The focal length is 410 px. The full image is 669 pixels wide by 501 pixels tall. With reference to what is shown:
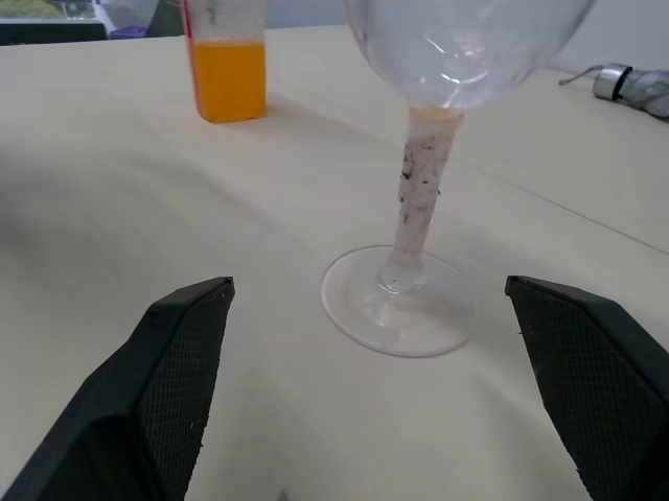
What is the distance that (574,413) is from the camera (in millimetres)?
75

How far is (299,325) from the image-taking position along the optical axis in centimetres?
16.5

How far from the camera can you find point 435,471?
0.118 metres

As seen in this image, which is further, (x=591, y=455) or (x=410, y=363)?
(x=410, y=363)

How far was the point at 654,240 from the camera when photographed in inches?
9.07

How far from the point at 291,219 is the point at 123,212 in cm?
9.0

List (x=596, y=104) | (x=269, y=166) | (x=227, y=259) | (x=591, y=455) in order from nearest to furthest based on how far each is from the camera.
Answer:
(x=591, y=455) < (x=227, y=259) < (x=269, y=166) < (x=596, y=104)

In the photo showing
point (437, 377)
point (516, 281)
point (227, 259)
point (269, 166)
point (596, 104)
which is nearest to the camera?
point (516, 281)

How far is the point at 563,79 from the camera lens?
507 millimetres

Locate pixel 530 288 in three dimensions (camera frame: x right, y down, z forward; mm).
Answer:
(46, 9, 93)

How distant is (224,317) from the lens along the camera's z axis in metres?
0.097

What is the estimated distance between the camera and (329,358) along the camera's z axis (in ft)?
0.498

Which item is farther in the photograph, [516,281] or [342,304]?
[342,304]

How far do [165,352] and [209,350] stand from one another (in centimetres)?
2.0

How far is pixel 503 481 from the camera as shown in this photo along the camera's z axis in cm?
11.2

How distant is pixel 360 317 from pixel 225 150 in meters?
0.182

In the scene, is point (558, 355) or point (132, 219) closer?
point (558, 355)

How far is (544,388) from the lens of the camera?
85 mm

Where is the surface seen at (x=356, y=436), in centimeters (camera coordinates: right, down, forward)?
(0.9, 5.7, 12.6)

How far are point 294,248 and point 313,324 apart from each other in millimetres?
51

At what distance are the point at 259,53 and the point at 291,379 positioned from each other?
27.3cm

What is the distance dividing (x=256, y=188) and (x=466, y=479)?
0.622 feet

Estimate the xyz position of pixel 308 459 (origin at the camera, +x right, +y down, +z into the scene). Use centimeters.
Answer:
(-0.5, 5.9, 11.6)
